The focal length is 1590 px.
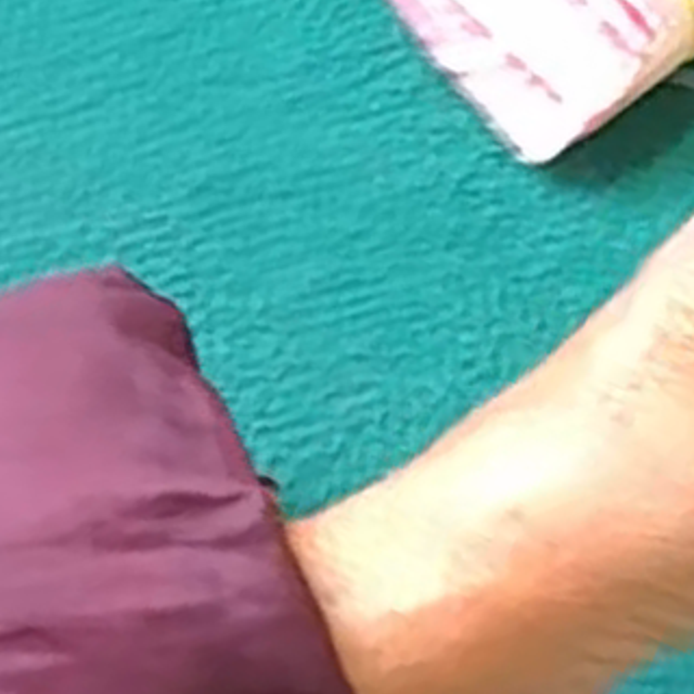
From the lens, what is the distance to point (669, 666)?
0.296 metres

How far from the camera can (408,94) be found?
1.175 ft

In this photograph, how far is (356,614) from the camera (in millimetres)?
218

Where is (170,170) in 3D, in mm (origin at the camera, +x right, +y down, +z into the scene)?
(-39, -39, 355)

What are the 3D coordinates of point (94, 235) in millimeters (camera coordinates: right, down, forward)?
(-54, -24, 348)

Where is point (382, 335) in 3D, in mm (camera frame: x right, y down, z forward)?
(8, -3, 333)

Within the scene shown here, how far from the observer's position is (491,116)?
1.138ft

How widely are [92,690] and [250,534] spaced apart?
0.027 metres

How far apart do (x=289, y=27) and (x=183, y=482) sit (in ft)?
0.585

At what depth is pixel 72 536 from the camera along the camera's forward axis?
217 mm

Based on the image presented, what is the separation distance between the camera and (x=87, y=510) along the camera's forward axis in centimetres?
21.9

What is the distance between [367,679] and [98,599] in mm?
37

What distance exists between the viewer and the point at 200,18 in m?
0.374

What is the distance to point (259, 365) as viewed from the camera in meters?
0.330

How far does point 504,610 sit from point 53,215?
175mm

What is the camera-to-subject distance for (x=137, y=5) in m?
0.376
